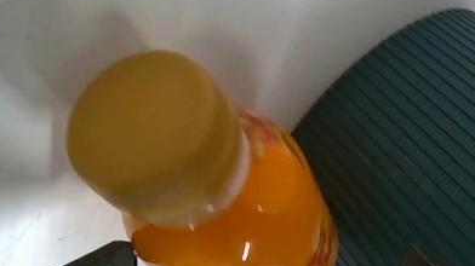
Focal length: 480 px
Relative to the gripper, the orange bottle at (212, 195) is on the left.
